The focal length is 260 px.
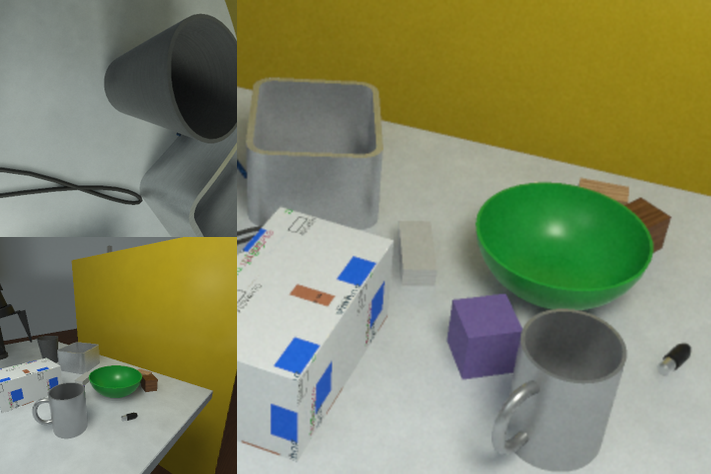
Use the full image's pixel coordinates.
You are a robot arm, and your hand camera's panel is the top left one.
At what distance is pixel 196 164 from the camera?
24.8 centimetres

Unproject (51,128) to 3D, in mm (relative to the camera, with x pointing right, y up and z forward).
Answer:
(-61, -9, 231)

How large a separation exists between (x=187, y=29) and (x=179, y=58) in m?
0.047

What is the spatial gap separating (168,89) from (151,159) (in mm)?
151

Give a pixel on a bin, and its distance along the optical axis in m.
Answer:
(225, 197), 0.333 m

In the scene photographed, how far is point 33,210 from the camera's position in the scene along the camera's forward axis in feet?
0.744

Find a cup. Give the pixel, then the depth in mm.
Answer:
(194, 79), 235 mm

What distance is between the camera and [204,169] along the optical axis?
23.6 centimetres

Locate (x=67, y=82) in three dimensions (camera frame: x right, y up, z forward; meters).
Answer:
(-0.047, 0.034, 0.236)

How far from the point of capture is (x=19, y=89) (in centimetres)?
21.5

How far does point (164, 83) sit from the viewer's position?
155 mm

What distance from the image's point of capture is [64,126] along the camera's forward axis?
23.7 centimetres

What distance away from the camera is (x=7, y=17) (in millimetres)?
205

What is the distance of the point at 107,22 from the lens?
0.833ft
